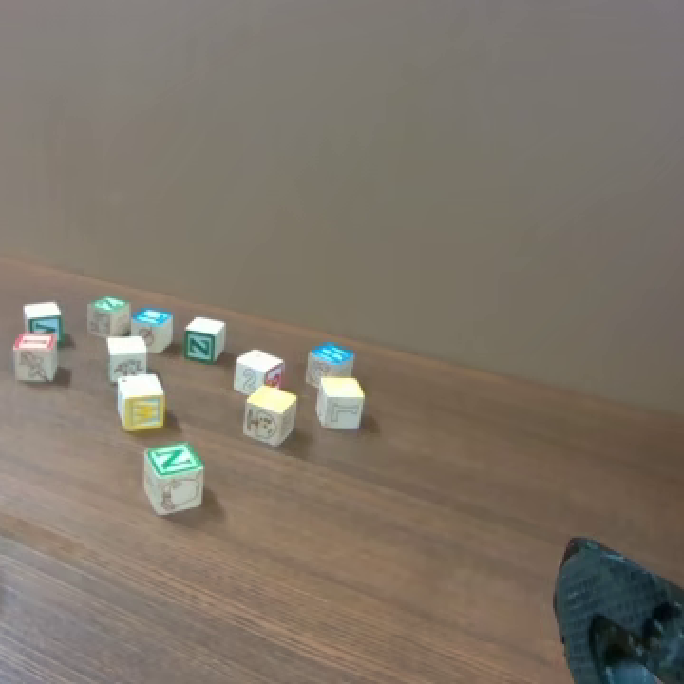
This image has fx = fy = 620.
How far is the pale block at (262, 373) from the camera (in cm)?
52.4
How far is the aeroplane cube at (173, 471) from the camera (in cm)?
37.0
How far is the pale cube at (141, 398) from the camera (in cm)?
46.8
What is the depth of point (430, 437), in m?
0.49
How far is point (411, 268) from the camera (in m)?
0.60
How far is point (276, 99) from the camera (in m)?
0.59
